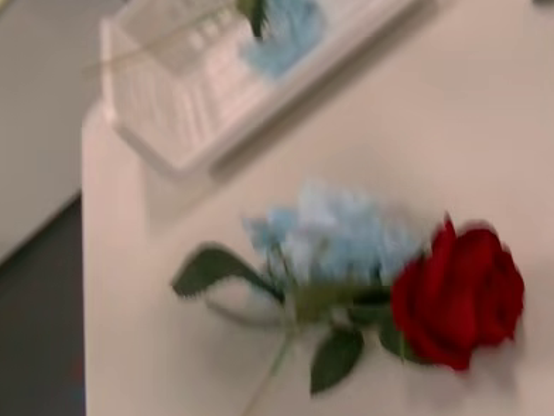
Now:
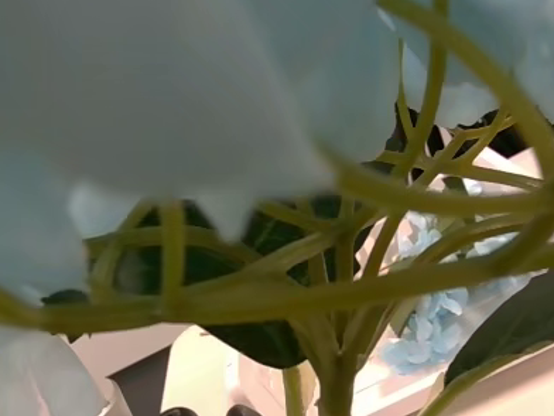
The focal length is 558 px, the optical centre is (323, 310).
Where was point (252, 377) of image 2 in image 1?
[132, 109]
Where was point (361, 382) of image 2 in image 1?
[244, 101]
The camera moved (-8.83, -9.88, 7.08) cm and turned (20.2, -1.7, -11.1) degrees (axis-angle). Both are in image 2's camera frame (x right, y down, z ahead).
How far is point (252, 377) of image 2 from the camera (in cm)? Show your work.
In image 1: (132, 109)
Lens distortion: small
Corrected for the turn = (132, 109) rotated by (-20.2, 1.7, 11.1) degrees = (183, 285)
Disparity in y = 285 - 377 = -92 px
Pixels from centre = 285 - 310 = -25 px
Depth = (focal length * move down - pixels from centre * move ahead) / disparity = (558 * (-9.88) - (-25) * 7.08) / (-92) = (-5513.04 - (-177)) / (-92) = -5336.04 / (-92) = 58.0 cm
